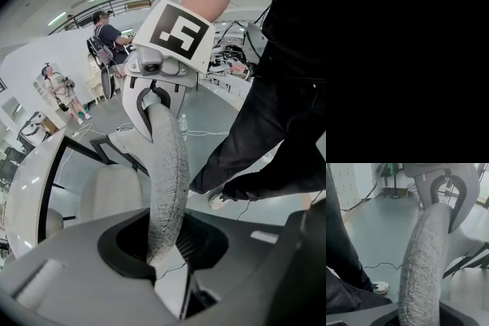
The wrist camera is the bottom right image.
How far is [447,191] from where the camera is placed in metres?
2.43

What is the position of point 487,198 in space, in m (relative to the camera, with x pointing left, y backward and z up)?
(-2.854, -2.189, 1.901)

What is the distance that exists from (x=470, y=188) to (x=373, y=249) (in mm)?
1225

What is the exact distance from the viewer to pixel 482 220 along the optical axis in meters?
1.77

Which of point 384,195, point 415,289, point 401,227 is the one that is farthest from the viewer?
point 384,195

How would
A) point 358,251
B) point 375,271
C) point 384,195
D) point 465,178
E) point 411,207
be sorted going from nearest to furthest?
point 465,178 < point 375,271 < point 358,251 < point 411,207 < point 384,195

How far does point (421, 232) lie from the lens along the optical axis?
0.269 ft

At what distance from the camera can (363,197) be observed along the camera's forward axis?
244.9cm

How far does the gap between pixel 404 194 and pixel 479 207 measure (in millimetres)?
2581

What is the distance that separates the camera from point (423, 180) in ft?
0.38

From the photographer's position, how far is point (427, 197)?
4.86 inches

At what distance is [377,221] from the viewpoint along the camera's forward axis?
1614 millimetres

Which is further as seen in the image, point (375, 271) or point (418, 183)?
point (375, 271)

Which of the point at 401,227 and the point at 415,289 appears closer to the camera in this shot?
the point at 415,289

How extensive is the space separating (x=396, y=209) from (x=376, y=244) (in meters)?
1.04

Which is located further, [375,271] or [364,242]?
[364,242]

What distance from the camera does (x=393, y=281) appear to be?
0.88m

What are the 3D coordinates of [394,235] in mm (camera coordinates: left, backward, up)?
(198, -1342, 145)

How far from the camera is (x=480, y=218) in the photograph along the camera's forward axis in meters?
1.84

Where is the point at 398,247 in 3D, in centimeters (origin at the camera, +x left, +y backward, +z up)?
(12.8, -117.4, -4.1)

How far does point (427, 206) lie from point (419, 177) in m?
0.05

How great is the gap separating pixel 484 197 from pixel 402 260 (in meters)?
3.71

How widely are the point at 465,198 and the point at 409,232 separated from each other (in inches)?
50.76
